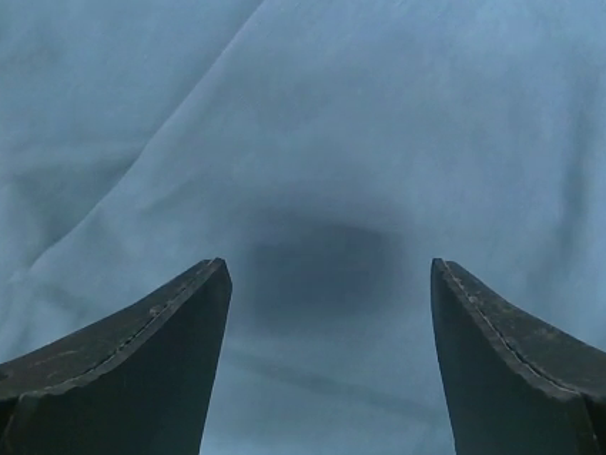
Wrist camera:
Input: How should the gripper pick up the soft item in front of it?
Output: Pinch a raised fold gently between the fingers and lift slowly so it doesn't slip.
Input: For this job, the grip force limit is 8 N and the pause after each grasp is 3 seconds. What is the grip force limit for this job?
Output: 8 N
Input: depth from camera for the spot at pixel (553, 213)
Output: 6.7 inches
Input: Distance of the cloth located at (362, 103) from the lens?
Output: 6.6 inches
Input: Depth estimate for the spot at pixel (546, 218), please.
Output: 6.7 inches
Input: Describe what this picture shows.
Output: Two dark gripper fingers reach in from the bottom over a softly creased blue-grey cloth that fills the view, with a dim shadow near the middle.
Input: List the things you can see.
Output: A wrinkled blue-grey cloth and two dark gripper fingers.
